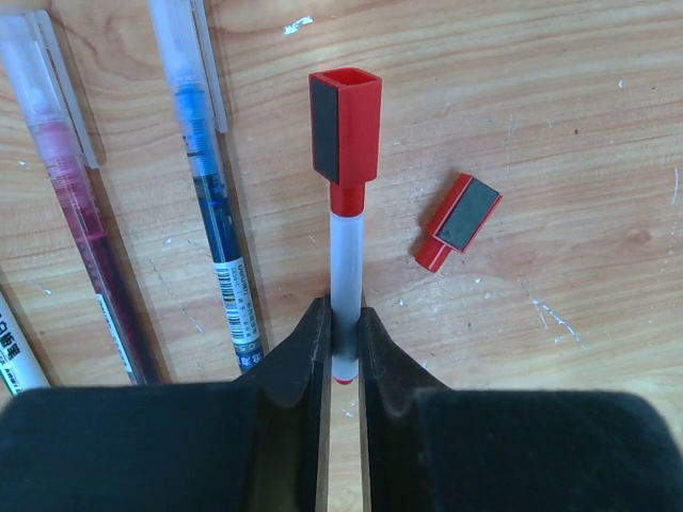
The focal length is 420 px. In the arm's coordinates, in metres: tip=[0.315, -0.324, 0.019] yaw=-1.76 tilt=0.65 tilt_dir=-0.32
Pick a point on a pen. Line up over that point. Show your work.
Pen: at (32, 56)
Going straight down, the gripper lands at: (345, 308)
Offset right in the image ≈ -0.092 m
Offset up in the image ≈ 0.079 m
Image right, in the arm's axes = (cos(yaw), sin(yaw)) = (cos(-1.76), sin(-1.76)) = (-0.188, -0.982)
Image up, in the arm's axes = (-sin(yaw), cos(yaw)) = (0.982, -0.188)
Move = offset right × image right + offset up × image up = -0.092 × (-0.188, -0.982) + 0.079 × (0.982, -0.188) = (0.095, 0.075) m
Target = tip + move = (0.315, -0.324) + (0.095, 0.075) = (0.410, -0.249) m
Distance to move = √(0.095² + 0.075²) = 0.121 m
Lined up already (within 0.02 m)? 0.121 ≥ 0.02, so no
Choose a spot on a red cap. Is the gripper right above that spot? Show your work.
Red cap: at (347, 93)
Going straight down, the gripper lands at: (345, 308)
Offset right in the image ≈ -0.005 m
Offset up in the image ≈ 0.065 m
Image right, in the arm's axes = (cos(yaw), sin(yaw)) = (cos(-1.76), sin(-1.76)) = (-0.188, -0.982)
Image up, in the arm's axes = (-sin(yaw), cos(yaw)) = (0.982, -0.188)
Move = offset right × image right + offset up × image up = -0.005 × (-0.188, -0.982) + 0.065 × (0.982, -0.188) = (0.065, -0.007) m
Target = tip + move = (0.315, -0.324) + (0.065, -0.007) = (0.380, -0.331) m
Distance to move = √(0.065² + (-0.007)²) = 0.065 m
Lined up (within 0.02 m)? 0.065 ≥ 0.02, so no
